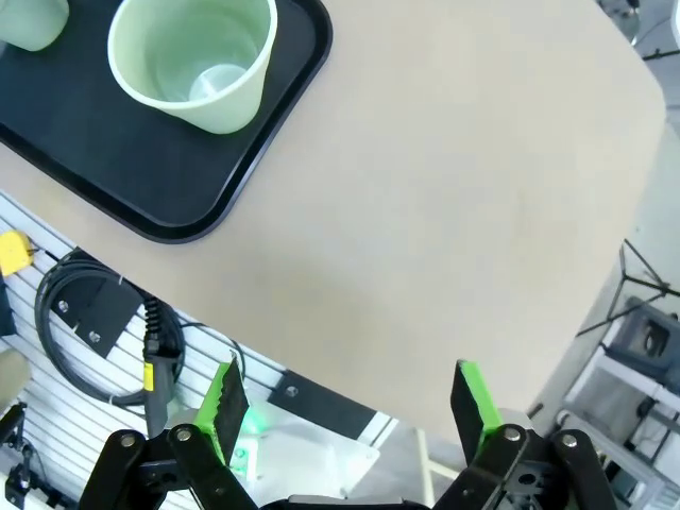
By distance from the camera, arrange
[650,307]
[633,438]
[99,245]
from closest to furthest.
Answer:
1. [99,245]
2. [650,307]
3. [633,438]

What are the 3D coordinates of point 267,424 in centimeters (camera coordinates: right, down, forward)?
(-11.3, 22.9, 51.8)

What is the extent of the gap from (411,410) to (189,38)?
409mm

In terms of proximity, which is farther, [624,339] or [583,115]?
[624,339]

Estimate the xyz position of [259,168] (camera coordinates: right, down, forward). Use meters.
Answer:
(-0.075, -0.085, 0.325)

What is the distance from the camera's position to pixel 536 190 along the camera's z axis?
37.9 cm

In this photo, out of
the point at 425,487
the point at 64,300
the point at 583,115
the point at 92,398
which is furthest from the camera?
the point at 425,487

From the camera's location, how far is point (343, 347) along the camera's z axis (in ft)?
1.221

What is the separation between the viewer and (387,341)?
38.0cm

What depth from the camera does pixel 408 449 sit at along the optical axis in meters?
1.323

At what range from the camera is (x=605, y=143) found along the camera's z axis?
0.388m

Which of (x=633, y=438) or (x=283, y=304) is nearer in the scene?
(x=283, y=304)

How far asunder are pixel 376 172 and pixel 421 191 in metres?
0.047

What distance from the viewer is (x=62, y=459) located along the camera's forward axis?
1.564ft

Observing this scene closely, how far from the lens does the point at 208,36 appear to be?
23.4 centimetres

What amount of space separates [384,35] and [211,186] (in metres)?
0.213

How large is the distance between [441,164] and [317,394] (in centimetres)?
35.2

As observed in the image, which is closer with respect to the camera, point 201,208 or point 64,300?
point 201,208

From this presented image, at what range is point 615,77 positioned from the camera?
375 millimetres

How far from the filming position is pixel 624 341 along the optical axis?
4.936 ft

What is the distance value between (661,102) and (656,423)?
6.584 ft

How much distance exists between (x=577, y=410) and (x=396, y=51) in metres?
1.852

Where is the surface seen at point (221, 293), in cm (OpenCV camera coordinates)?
(-11.3, 2.6, 34.0)
